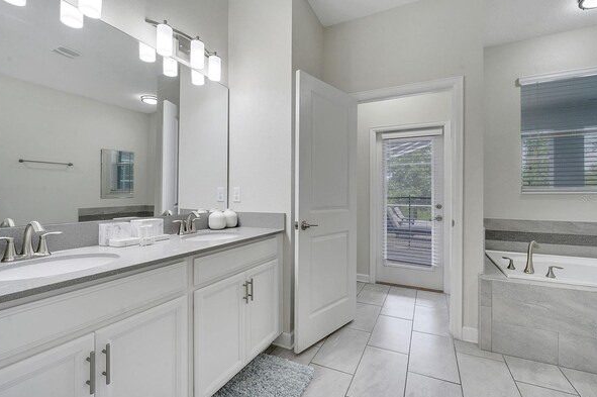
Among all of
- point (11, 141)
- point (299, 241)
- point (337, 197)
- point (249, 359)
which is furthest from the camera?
point (337, 197)

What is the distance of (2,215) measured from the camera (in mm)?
1117

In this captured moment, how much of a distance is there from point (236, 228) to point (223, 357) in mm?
917

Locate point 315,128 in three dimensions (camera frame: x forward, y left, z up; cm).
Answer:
(211, -13, 54)

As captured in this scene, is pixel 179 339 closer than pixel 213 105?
Yes

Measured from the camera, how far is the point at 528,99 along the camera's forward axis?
9.44ft

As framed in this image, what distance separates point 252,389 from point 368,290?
2076 mm

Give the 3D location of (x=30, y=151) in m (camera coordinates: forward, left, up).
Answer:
(1.20, 1.21, 0.21)

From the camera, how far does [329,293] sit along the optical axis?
2.26m

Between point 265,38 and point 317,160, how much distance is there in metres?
1.08

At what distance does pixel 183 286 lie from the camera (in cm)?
125

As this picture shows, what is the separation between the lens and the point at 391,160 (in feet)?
11.7

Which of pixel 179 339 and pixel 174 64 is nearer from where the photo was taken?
pixel 179 339

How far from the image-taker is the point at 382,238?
3612 millimetres

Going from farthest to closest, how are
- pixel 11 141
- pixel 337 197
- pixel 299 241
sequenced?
pixel 337 197
pixel 299 241
pixel 11 141

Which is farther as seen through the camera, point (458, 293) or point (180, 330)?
point (458, 293)

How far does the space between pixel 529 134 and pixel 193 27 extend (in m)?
3.34

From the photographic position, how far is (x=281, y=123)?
2.12 metres

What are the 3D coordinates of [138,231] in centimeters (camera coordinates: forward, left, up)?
(147, 88, -18)

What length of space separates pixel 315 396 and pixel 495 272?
5.68ft

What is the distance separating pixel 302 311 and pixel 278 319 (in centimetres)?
19

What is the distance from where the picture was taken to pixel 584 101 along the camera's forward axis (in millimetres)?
2700

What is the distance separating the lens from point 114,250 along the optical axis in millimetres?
1315
